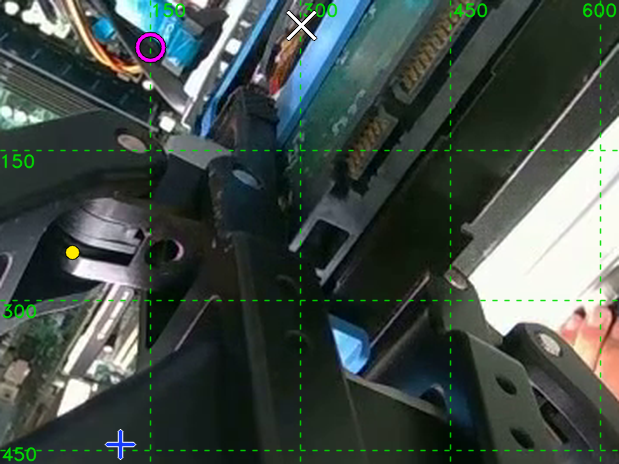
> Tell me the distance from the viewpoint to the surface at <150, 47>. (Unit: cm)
27.7 centimetres
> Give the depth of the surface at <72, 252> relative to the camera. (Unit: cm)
10.0 centimetres
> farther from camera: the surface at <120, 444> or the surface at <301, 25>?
the surface at <301, 25>
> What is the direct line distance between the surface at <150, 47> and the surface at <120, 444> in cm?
23.6 centimetres
